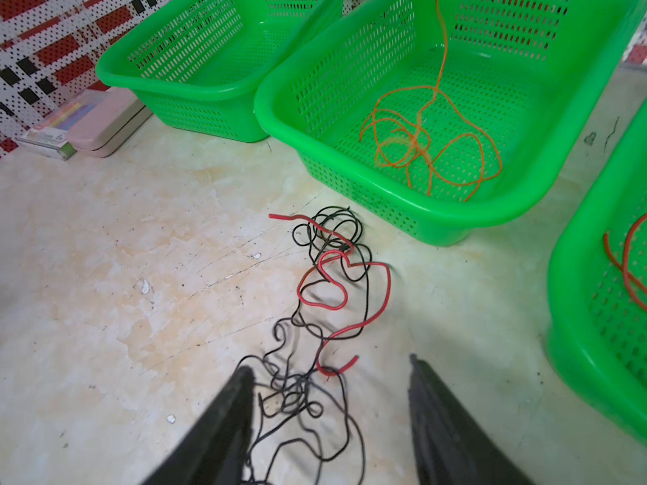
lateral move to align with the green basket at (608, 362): 12 cm to the right.
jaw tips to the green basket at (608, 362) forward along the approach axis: 3 cm.
